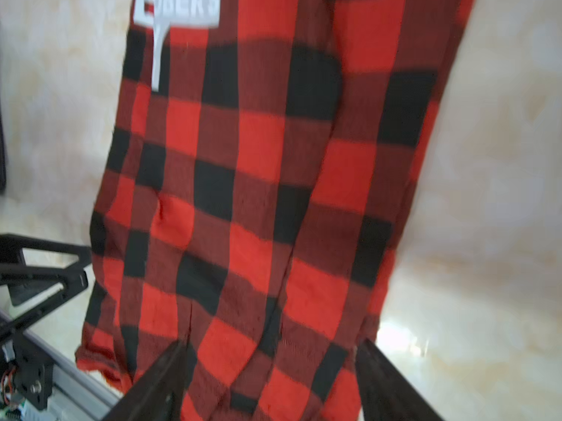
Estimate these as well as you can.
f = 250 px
estimated depth of the spot at pixel (x=392, y=370) (centimetres) = 7.7
lens-to-spot at pixel (x=34, y=394) distance (centimetres) = 30.8
sensor-to-spot at pixel (x=223, y=383) distance (centimetres) = 18.7
depth reading for the spot at pixel (x=251, y=174) (centimetres) = 16.4
the spot at pixel (x=25, y=365) or the spot at pixel (x=555, y=74) farther away = spot at pixel (x=25, y=365)
